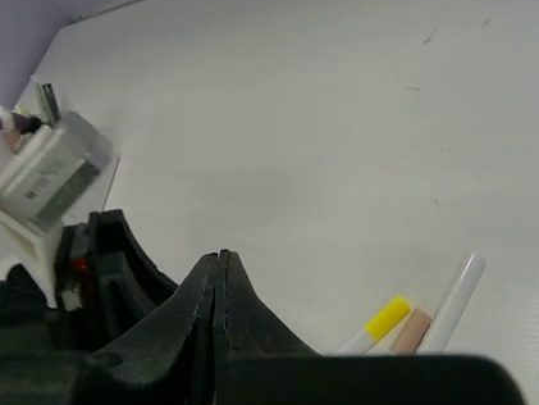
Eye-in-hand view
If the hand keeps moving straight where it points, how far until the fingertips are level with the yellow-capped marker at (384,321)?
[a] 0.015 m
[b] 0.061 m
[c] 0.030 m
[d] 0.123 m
[b]
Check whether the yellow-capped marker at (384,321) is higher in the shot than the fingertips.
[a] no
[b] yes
[a]
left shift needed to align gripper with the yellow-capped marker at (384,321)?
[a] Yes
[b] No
[b]
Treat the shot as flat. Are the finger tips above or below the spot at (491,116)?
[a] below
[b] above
[a]
